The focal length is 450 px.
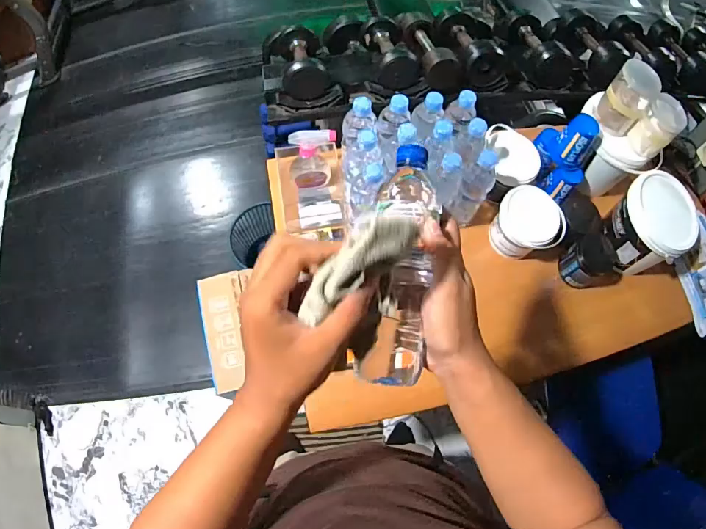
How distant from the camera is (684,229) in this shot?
77.2 centimetres

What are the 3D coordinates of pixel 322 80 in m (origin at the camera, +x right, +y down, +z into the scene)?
(-0.065, -0.410, 0.944)

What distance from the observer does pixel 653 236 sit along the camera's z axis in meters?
0.773

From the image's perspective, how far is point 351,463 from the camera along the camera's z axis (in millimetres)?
504

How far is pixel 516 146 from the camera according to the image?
0.882m

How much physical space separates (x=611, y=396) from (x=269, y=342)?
3.757 feet

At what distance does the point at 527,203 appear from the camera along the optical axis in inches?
32.92

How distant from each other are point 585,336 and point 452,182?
0.445 meters

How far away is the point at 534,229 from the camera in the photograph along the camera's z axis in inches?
32.76

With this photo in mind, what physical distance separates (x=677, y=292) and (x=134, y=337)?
5.976 ft

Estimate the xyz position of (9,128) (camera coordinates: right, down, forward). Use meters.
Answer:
(-1.914, -0.749, 1.899)

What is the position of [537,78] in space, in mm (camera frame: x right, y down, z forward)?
(487, -483, 1040)

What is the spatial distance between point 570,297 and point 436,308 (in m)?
0.671

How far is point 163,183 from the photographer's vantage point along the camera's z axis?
70.92 inches

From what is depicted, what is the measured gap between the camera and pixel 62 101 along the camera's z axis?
193.8 centimetres

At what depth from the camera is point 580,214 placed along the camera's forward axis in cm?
109.0

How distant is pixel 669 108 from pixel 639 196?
197 mm
